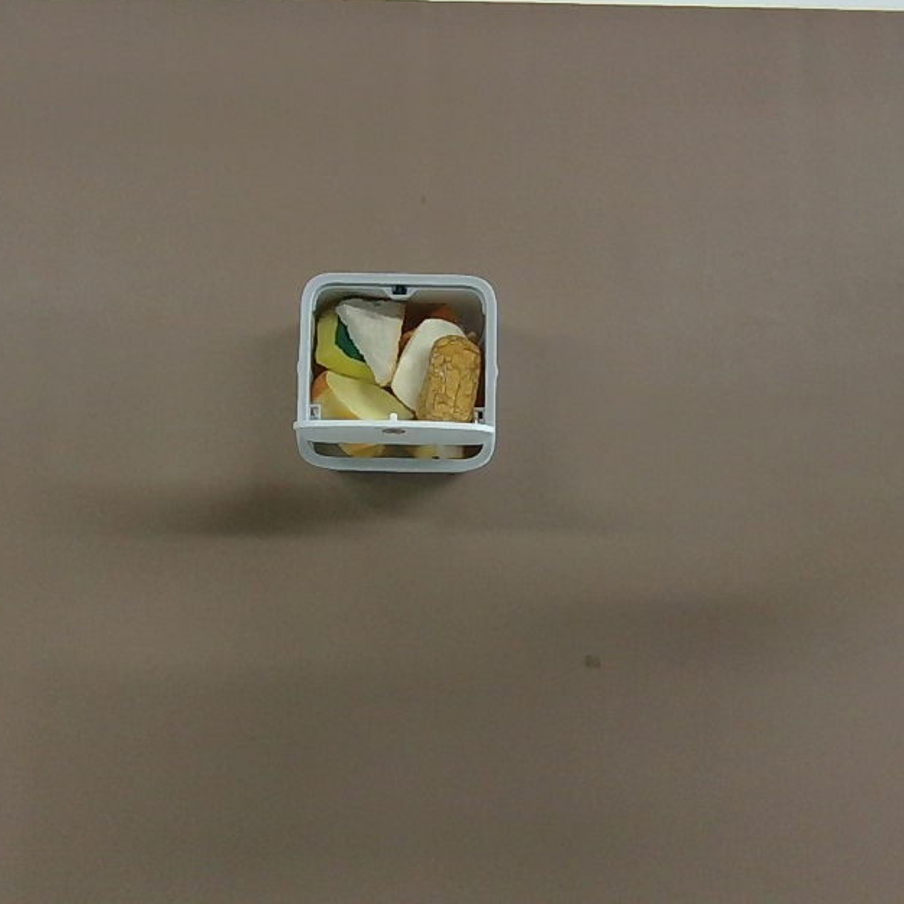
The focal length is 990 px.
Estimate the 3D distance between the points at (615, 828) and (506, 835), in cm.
9.3
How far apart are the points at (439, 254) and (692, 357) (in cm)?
24.6
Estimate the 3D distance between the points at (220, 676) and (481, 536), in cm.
25.4
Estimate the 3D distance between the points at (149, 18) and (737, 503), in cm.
69.8
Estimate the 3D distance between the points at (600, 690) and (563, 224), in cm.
41.3
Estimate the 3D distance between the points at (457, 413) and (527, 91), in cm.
34.8
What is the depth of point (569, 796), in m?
0.837
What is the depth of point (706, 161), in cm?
91.8
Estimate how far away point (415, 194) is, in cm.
90.3
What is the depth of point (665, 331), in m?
0.893
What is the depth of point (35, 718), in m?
0.839
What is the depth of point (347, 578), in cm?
85.8
